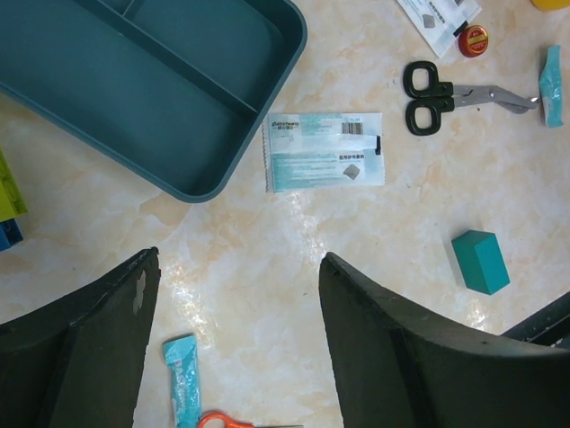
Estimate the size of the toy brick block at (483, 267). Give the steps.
Actual size ≈ 5.7 cm
Endpoints: (470, 230), (492, 293)
Apparent size = √((492 − 470)² + (293 − 230)²) = 67 px
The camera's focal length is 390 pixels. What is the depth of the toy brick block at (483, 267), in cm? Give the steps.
Depth = focal length × actual size / apparent size = 390 × 5.7 / 67 = 33.2 cm
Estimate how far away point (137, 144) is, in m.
0.27
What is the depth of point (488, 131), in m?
0.35
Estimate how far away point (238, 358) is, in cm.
30.2
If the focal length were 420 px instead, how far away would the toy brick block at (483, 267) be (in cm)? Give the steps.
Depth = focal length × actual size / apparent size = 420 × 5.7 / 67 = 35.7 cm
